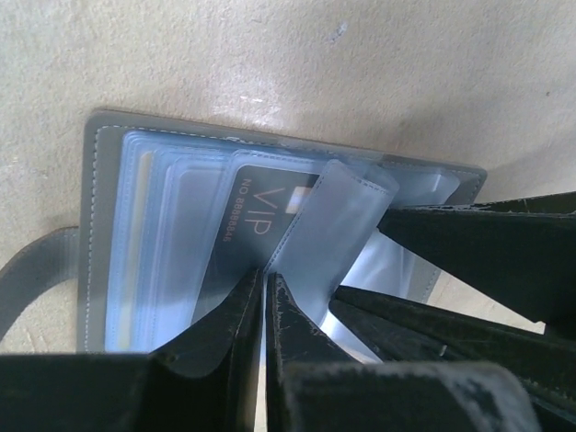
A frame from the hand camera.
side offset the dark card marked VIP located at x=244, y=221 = 0.7 centimetres left
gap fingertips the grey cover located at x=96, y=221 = 6.2 centimetres
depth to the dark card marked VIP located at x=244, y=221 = 14.1 centimetres
